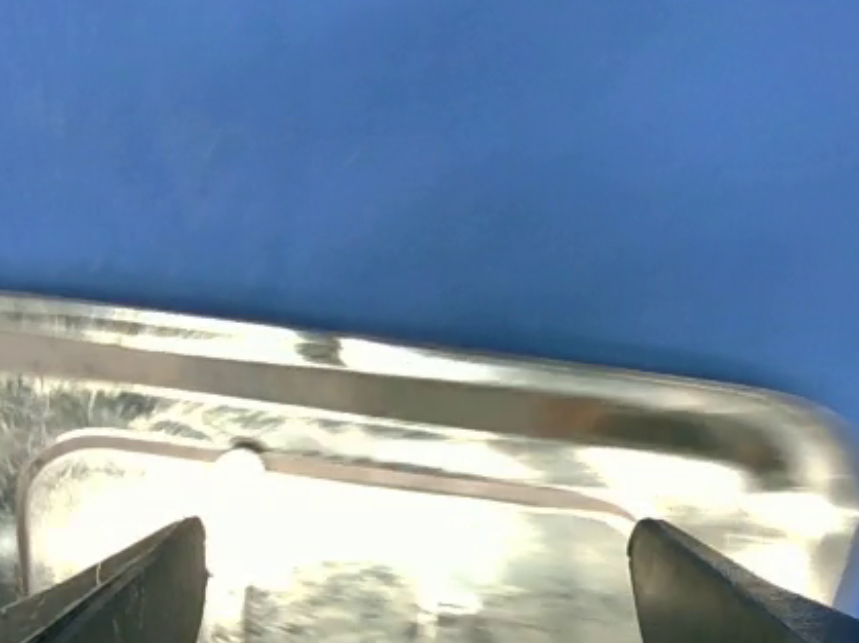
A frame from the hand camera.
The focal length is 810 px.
**Question:** Tell me how much farther the gripper must advance to line up with the steel tray at 368,374. In mm, please.
**Answer:** About 51 mm.

**Question:** For the steel tray at 368,374, what's the left/right correction for the gripper? In mm, please.
**Answer:** 12 mm left.

